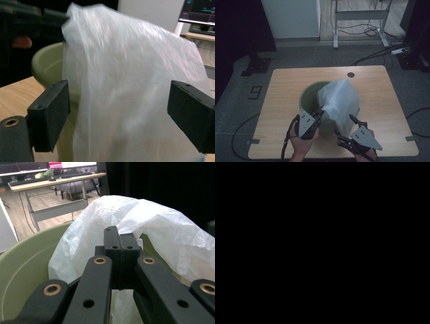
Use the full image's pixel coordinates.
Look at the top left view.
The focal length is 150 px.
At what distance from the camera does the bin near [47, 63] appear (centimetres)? Depth: 23.5 cm.
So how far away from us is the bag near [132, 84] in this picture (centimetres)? Approximately 16.2 cm.
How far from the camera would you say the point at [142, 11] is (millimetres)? It's 1709 mm away.
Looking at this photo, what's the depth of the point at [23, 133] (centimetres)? It's 5.5 cm away.
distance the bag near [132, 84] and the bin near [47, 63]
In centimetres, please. Around 14.8 cm.
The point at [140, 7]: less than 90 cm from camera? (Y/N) N.
